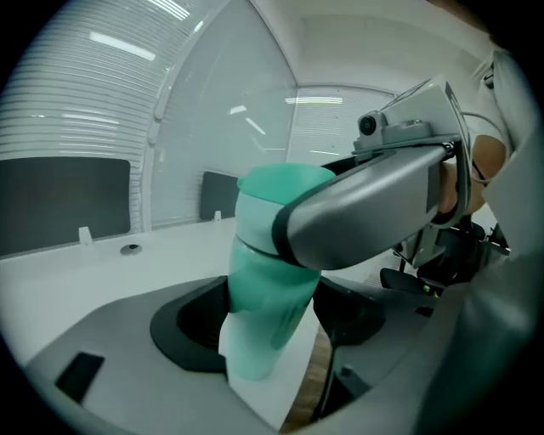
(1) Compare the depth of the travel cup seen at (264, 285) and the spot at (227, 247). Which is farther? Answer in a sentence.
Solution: Looking at the travel cup seen at (264, 285) and the spot at (227, 247), the one further back is the spot at (227, 247).
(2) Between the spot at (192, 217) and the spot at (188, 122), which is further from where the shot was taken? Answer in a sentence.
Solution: Depth comparison of the spot at (188, 122) and the spot at (192, 217): the farther is the spot at (192, 217).
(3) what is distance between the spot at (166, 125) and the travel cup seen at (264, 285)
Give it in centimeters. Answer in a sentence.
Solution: The 3D distance between the spot at (166, 125) and the travel cup seen at (264, 285) comes to 62.9 centimetres.
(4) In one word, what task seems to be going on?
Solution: Grasping
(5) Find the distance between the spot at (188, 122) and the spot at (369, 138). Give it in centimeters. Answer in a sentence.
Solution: distance from the spot at (188, 122) to the spot at (369, 138) is roughly 65.2 centimetres
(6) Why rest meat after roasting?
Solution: To keep it juicy
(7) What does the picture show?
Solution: A gripper holds a teal cup or bottle near white desks with dark panels in a bright room with glass partitions and blinds.
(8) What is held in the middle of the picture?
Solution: A teal cup or bottle
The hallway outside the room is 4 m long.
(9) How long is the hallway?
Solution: The hallway is 4 m long.
